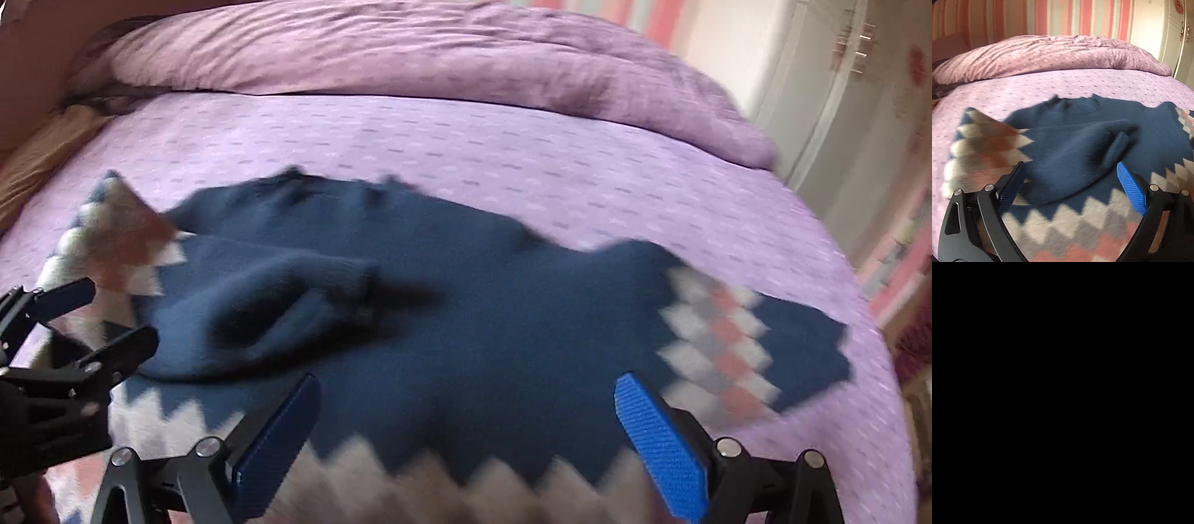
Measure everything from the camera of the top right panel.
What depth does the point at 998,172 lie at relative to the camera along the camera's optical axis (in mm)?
163

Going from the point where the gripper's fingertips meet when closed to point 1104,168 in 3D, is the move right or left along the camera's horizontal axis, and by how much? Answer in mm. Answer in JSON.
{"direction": "right", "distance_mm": 59}

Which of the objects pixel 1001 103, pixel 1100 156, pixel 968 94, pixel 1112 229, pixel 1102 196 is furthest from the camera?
pixel 968 94

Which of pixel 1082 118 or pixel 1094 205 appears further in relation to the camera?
pixel 1082 118

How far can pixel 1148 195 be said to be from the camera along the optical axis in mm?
58

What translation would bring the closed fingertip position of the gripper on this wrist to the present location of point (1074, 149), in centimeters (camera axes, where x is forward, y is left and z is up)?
(8.2, -1.1, 0.2)

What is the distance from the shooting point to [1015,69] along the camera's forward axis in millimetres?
535

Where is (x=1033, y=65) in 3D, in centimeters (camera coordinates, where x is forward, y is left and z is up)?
(53.5, 14.7, 31.4)

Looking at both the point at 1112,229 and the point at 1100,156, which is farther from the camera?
the point at 1100,156

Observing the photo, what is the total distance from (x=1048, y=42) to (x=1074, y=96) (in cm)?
46.9

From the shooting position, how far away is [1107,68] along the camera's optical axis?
0.618 metres

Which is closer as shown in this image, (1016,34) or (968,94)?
(968,94)

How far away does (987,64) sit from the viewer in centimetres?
49.4

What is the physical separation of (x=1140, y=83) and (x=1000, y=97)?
0.625m

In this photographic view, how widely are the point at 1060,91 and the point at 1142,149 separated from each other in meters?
0.303

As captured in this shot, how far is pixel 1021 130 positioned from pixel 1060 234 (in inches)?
8.18

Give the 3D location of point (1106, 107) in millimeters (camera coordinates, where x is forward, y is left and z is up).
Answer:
(325, -121, 65)

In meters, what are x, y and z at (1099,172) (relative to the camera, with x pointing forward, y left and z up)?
(0.181, -0.055, -0.064)

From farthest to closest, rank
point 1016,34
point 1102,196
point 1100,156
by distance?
point 1016,34 → point 1100,156 → point 1102,196

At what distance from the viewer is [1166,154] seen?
206 millimetres

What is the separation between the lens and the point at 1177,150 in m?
0.211

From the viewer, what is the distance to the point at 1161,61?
85.4 cm

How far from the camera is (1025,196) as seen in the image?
159mm

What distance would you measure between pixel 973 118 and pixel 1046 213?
210 millimetres

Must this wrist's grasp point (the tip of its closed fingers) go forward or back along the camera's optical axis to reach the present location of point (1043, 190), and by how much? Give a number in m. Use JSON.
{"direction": "forward", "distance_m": 0.041}

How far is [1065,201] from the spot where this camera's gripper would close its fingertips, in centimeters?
7.7

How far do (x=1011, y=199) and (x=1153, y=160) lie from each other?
253 mm
